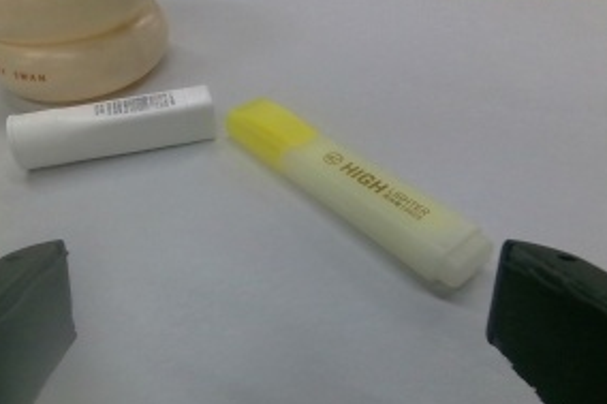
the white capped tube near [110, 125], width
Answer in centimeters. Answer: 2.3 centimeters
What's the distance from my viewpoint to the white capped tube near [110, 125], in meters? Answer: 0.197 meters
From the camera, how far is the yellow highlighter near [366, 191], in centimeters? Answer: 16.4 centimeters
